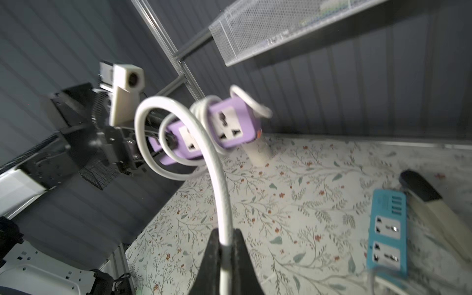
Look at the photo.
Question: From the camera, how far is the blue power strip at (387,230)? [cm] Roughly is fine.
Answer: 30

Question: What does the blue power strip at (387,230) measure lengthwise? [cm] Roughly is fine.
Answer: 14

